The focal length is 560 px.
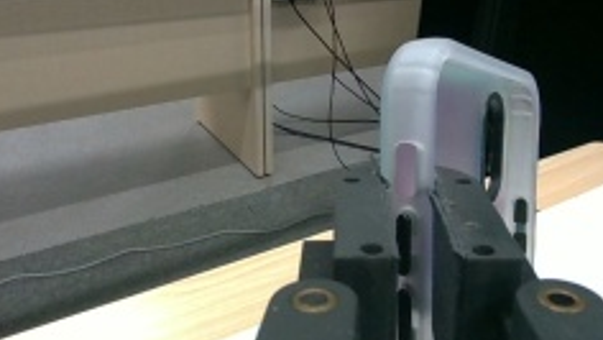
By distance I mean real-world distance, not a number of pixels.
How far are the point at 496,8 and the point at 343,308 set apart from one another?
1.424m

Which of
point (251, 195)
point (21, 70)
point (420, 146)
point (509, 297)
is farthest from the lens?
point (251, 195)

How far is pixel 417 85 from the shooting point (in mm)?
111

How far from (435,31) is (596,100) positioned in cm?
44.0

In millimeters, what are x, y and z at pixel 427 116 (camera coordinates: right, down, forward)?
(26, -11, 110)

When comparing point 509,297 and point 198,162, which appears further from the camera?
point 198,162

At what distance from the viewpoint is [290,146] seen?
6.588 feet

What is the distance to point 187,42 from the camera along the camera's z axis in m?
1.538

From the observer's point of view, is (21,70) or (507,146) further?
(21,70)

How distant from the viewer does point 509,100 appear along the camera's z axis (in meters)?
0.132

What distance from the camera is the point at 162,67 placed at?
1.539 m

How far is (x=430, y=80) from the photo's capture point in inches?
4.40

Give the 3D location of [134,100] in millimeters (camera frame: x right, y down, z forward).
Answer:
(-446, -185, 1546)

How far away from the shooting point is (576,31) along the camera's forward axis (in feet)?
4.094

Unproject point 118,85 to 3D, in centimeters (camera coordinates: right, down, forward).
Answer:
(-47.3, -22.0, 150.6)

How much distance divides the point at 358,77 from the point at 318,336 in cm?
180.4

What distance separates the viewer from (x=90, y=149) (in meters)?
2.001

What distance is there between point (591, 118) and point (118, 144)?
154.4cm

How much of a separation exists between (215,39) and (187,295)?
1.217 m

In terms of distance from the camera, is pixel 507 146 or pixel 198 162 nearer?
pixel 507 146

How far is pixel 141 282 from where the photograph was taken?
4.696 feet

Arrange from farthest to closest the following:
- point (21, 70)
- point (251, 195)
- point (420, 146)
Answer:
1. point (251, 195)
2. point (21, 70)
3. point (420, 146)

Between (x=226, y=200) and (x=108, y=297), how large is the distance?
1.565 feet
